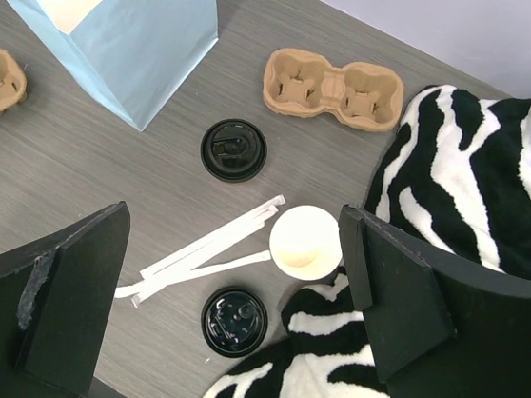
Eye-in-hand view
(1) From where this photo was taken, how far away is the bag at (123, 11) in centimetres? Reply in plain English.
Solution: Somewhere near 38.5 cm.
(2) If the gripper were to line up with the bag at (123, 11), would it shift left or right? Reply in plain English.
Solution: Left, that's it.
